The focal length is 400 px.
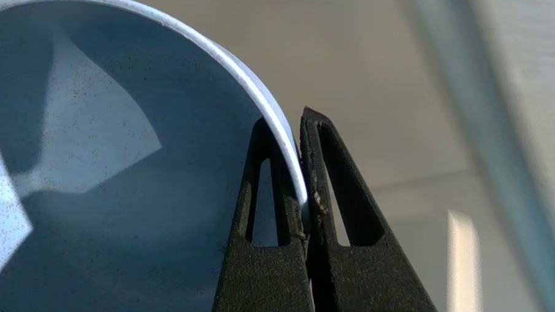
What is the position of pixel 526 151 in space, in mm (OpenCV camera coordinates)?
(146, -3, 242)

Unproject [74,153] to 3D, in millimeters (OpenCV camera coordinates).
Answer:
(-78, -1, 152)

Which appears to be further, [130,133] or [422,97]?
[422,97]

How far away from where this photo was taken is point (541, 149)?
9.29 inches

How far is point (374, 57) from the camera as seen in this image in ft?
0.80

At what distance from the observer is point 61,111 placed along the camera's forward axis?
144 millimetres

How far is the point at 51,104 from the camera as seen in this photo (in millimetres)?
141

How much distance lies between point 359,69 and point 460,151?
9.2 cm

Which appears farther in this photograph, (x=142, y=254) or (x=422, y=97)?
(x=422, y=97)

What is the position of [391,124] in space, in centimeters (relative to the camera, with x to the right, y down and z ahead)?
(7.6, -2.2, 27.7)

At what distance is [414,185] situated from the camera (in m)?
0.31

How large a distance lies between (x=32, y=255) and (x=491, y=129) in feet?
0.78

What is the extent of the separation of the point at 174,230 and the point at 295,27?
0.477 feet

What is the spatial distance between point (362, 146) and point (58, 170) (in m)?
0.21

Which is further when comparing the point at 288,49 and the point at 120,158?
the point at 288,49

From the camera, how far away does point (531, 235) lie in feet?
0.95

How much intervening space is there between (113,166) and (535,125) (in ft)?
0.72

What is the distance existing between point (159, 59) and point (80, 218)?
0.07 meters

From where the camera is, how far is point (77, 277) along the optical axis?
0.499 feet

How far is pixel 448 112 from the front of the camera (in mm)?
256

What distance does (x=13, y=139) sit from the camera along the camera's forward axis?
0.14 m
